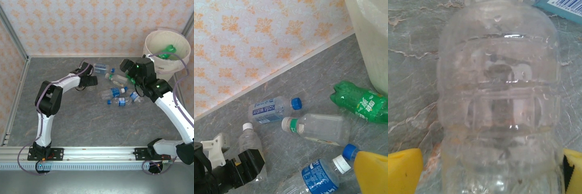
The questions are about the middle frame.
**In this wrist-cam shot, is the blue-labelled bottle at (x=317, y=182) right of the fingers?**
Yes

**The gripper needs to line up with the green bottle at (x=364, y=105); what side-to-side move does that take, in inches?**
Looks like 7.2 inches right.

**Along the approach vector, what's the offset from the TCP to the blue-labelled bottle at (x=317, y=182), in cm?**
The blue-labelled bottle at (x=317, y=182): 13.5 centimeters.

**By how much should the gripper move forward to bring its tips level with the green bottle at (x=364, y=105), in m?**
0.215 meters in the pointing direction.

